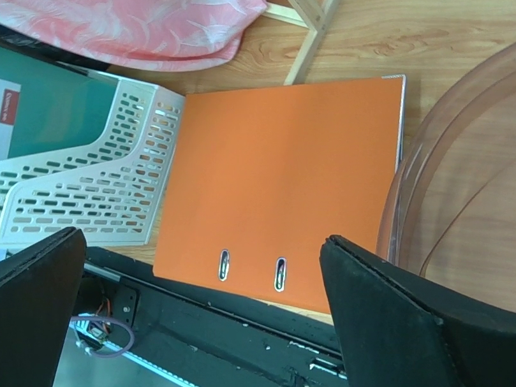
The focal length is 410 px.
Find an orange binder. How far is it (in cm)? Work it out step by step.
Location: (286, 150)
Endpoints: (257, 297), (300, 84)
Size in the image = √((300 - 257)² + (297 - 84)²) = 217 px
Physical size ≈ 28.3 cm
Distance = focal length × physical size / size in the image = 410 × 28.3 / 217 = 53.5 cm
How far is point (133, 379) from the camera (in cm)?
70.6
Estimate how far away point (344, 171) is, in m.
0.49
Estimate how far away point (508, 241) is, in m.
0.43
